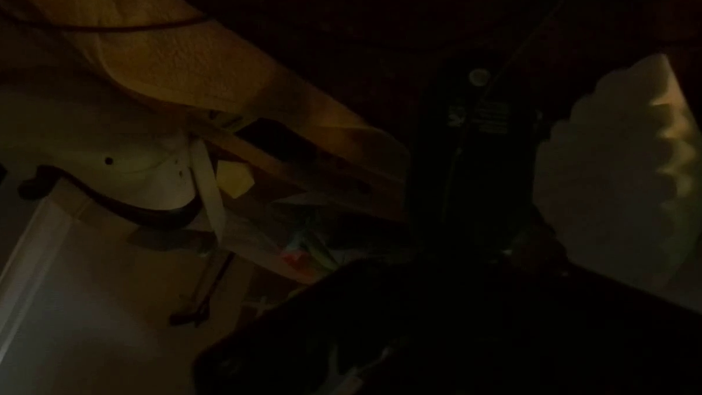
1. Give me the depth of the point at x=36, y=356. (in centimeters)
132.2 centimeters
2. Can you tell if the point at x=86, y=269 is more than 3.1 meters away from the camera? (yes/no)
no
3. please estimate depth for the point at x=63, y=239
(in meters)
1.339 meters
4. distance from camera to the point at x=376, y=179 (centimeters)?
40.2 centimeters
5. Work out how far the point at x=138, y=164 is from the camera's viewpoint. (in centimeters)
32.7 centimeters
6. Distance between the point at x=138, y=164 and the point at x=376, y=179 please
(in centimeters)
20.0 centimeters
